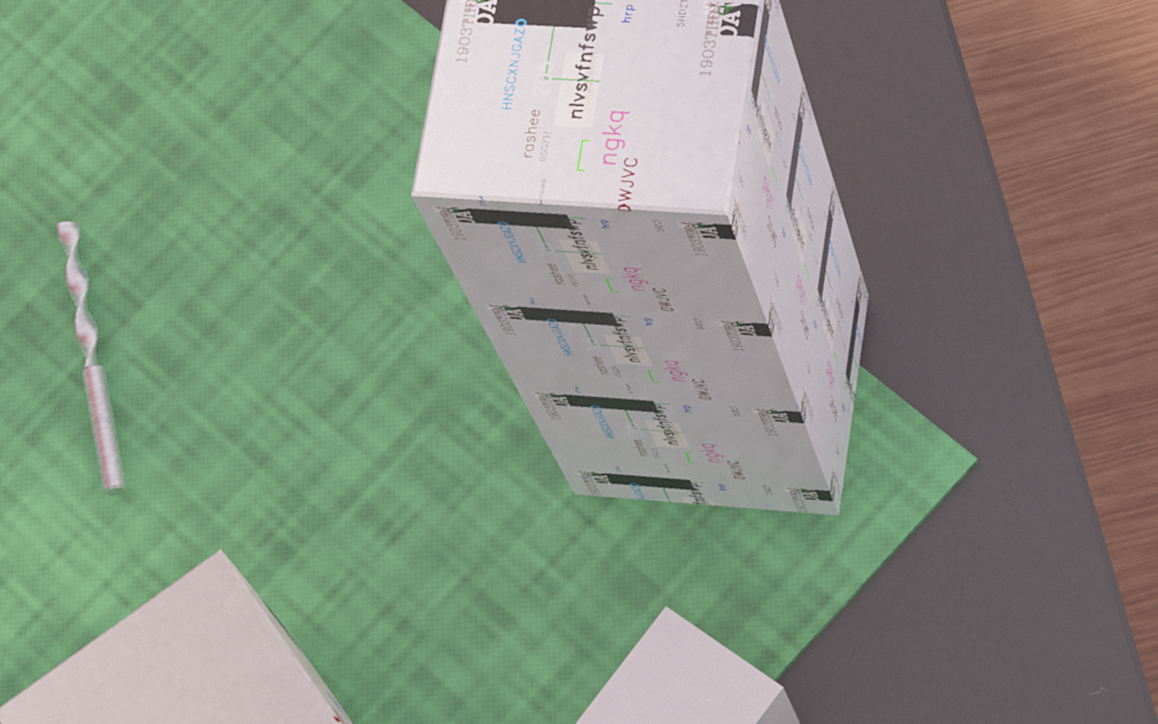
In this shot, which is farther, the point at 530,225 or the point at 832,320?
the point at 832,320

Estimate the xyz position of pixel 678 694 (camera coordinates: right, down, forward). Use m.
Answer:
(0.025, 0.084, 0.955)

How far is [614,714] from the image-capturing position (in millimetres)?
956

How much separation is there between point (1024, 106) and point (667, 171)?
1098 millimetres

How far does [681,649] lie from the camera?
96.0 cm

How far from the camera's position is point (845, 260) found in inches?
38.83

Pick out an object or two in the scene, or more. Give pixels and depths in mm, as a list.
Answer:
- box [650,242]: 851 mm

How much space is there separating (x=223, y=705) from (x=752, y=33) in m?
0.225

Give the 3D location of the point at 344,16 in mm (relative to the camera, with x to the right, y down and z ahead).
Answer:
(-67, -99, 1092)

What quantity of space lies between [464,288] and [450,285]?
159mm

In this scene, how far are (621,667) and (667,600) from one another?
0.049m

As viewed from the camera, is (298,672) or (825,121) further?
(825,121)

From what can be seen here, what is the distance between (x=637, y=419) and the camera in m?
0.959

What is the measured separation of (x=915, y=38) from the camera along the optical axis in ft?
3.467

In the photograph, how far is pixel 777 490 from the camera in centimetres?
99.4

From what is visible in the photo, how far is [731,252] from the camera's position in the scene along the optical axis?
0.849 meters

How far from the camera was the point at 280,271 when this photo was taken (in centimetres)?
106.4

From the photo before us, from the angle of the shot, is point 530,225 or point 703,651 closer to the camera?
point 530,225
